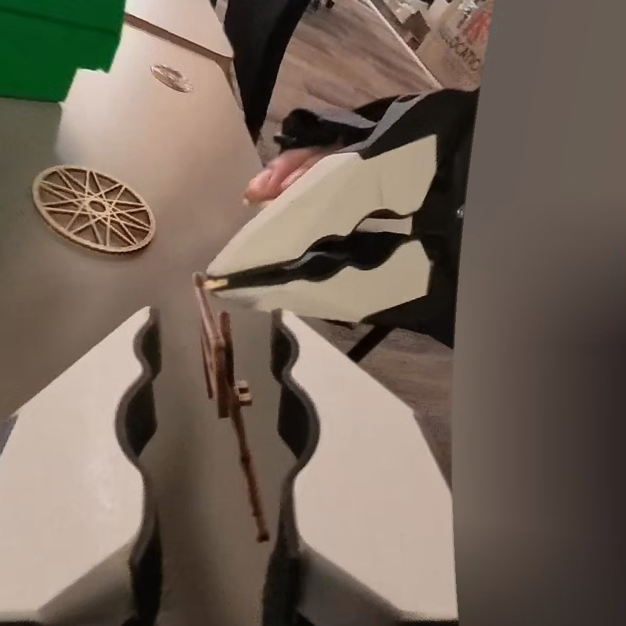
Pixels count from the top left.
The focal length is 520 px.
The Euclidean distance from the surface at 138,71 to the round wooden spoked wheel at 93,209 measures 193 millimeters.
Seen from the camera, the round wooden spoked wheel at 93,209 lies at a depth of 264 millimeters.
Between the surface at 52,203 and the surface at 138,71, the lens is nearest to the surface at 52,203.
From the look of it, the surface at 180,516 is 184 millimeters from the camera.
Between the surface at 197,203 and the surface at 359,590, the lens is nearest to the surface at 359,590.
Of the surface at 28,533 and the surface at 295,59, the shallower in depth is the surface at 28,533.
